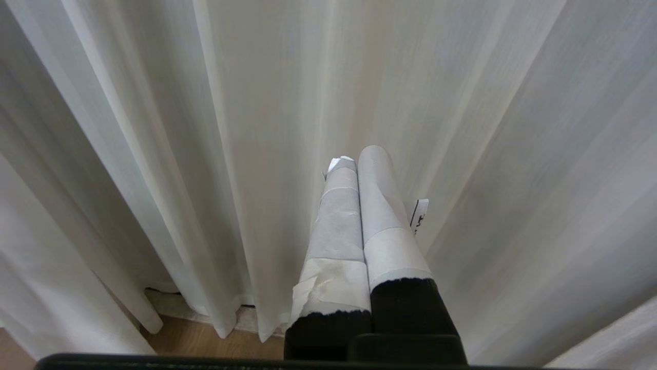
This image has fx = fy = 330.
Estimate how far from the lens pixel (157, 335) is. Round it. about 98 centimeters
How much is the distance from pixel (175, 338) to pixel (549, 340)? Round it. about 96 centimeters
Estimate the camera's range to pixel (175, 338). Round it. about 99 centimeters
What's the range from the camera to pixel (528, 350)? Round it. about 67 centimeters
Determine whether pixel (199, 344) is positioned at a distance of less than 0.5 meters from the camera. no
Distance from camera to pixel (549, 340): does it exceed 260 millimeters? yes
